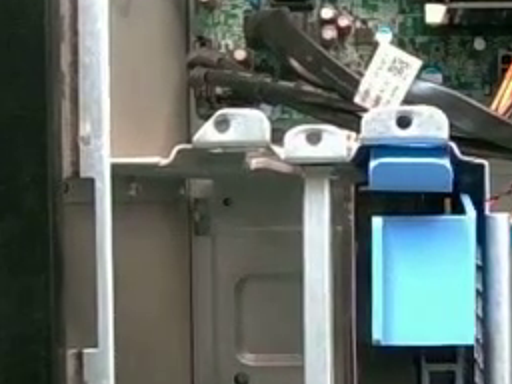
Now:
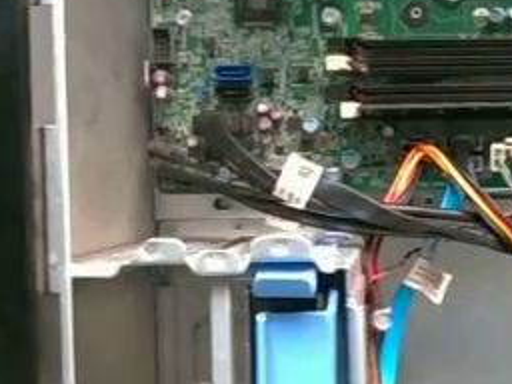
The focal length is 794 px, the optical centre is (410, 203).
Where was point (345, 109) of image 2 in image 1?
[430, 11]
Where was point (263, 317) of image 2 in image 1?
[378, 220]
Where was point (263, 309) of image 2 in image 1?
[377, 210]
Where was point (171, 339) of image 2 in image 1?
[208, 299]
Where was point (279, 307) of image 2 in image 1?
[398, 208]
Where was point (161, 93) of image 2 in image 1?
out of view
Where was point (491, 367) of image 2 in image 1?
out of view
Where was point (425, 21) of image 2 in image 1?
out of view
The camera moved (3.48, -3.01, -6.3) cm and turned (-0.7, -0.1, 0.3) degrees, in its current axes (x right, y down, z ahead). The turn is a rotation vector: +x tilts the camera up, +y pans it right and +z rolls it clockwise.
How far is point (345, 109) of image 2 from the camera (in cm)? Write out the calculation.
In image 1: (430, 11)
Lens distortion: small
With the camera's turn undone = (430, 11) rotated by (0.7, 0.1, -0.3) degrees = (430, 1)
Disparity in y = 1 - 109 = -108 px
Pixels from centre = 1 - 203 = -202 px
Depth = (focal length · move down - pixels from centre · move ahead) / disparity = (794 · (-3.01) - (-202) · (-6.3)) / (-108) = (-2389.94 - 1272.6) / (-108) = -3662.54 / (-108) = 33.9 cm
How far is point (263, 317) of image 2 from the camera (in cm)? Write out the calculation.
In image 1: (378, 220)
Lens distortion: small
With the camera's turn undone = (378, 220) rotated by (0.7, 0.1, -0.3) degrees = (379, 210)
Disparity in x = 379 - 263 = 116 px
Pixels from centre = 379 - 410 = -31 px
Depth = (focal length · move right - pixels from centre · move ahead) / disparity = (794 · 3.48 - (-31) · (-6.3)) / 116 = (2763.12 - 195.3) / 116 = 2567.82 / 116 = 22.1 cm
